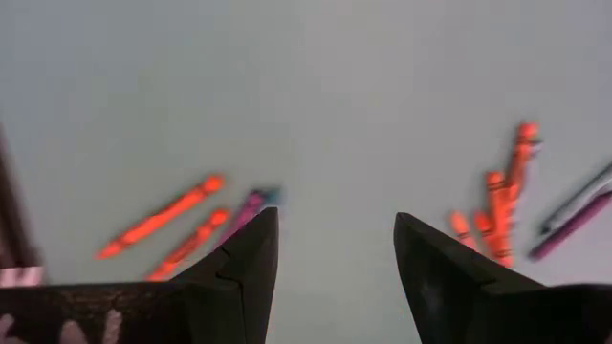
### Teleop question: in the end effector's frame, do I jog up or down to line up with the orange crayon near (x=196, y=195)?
down

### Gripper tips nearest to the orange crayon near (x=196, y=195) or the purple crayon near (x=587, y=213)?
orange crayon

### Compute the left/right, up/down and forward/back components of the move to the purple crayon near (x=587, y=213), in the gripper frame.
right 8.8 inches; down 2.6 inches; forward 5.3 inches

